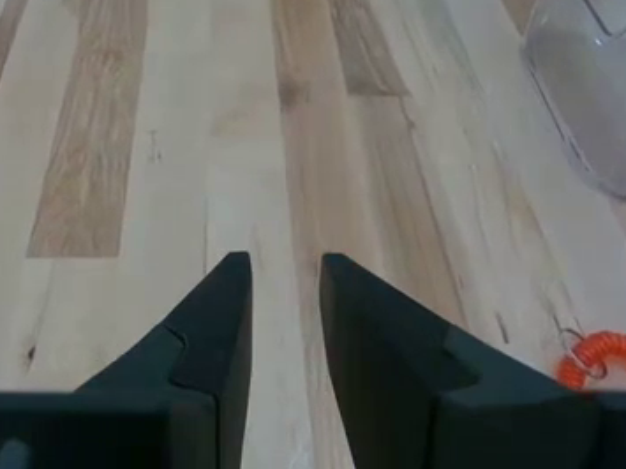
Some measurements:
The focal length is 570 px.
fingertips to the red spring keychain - 0.22 m
